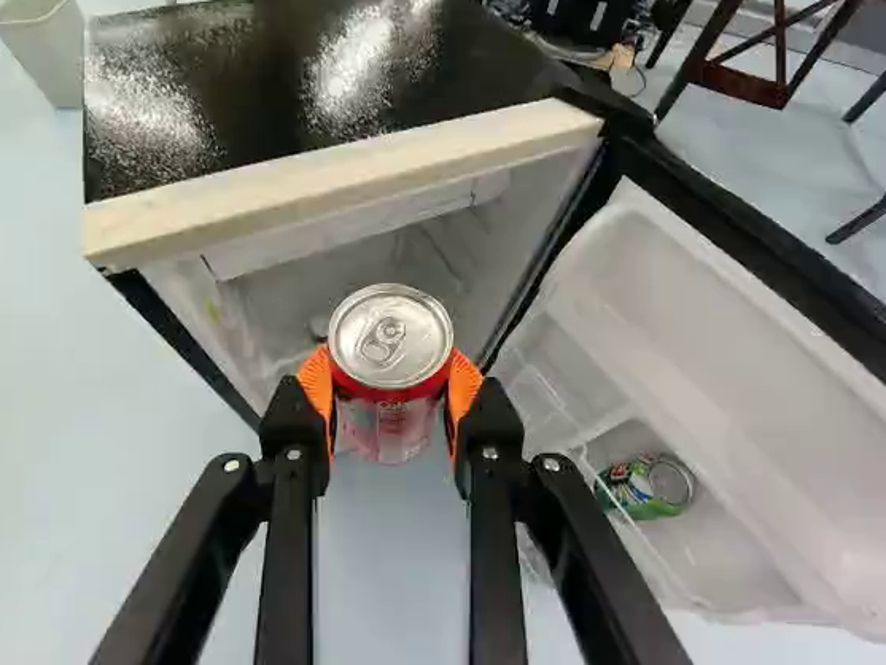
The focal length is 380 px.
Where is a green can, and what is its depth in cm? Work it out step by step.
Location: (649, 487)
Edge pixels: (645, 454), (645, 519)
Apparent span = 519 − 454 = 65 px
Physical span ≈ 7.5 cm
Depth = focal length × physical span ÷ apparent span = 380 × 7.5 ÷ 65 = 43.8 cm
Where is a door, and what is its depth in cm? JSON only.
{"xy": [761, 379], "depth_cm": 32.6}
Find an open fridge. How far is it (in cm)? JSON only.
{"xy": [333, 69], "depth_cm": 38.7}
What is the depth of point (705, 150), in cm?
177.5
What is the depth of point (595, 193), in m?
0.404
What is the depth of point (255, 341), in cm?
60.8
